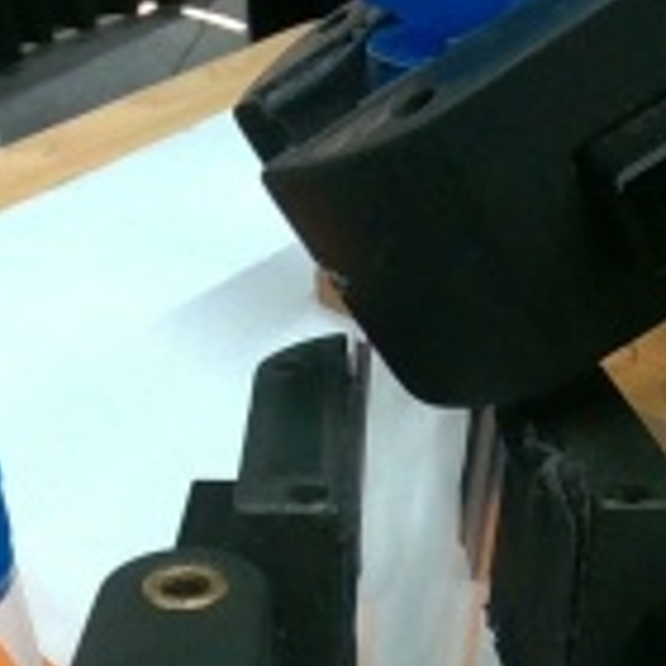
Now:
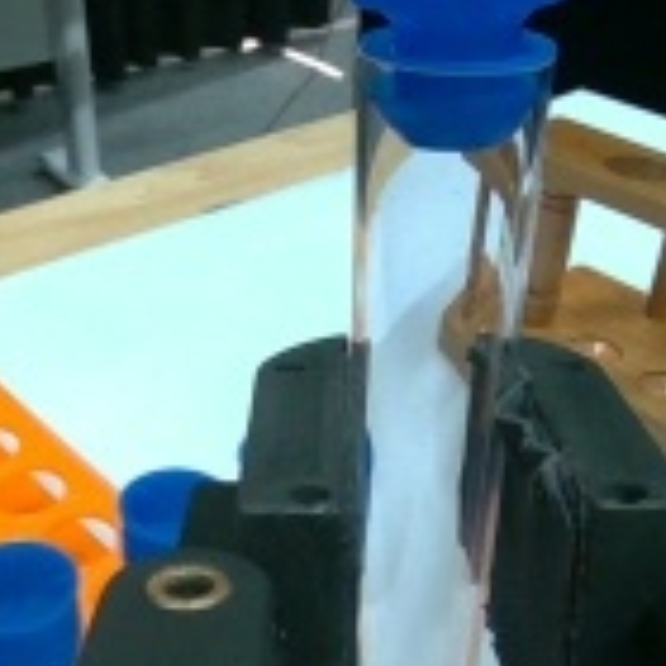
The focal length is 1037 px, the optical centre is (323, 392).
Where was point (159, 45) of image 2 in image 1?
[52, 19]
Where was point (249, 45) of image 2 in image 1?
[146, 8]
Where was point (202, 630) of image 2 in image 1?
on the gripper
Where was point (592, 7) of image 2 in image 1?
out of view
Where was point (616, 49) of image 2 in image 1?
out of view
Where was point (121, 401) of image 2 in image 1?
out of view
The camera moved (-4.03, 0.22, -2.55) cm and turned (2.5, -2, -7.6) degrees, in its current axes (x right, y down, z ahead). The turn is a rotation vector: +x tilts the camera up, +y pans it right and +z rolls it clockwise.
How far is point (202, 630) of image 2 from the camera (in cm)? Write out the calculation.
Match in image 1: it moves with the camera, so can't triangulate
Depth ≈ 6.7 cm
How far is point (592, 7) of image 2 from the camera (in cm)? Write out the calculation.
Match in image 1: out of view, so can't triangulate
Depth ≈ 127.6 cm
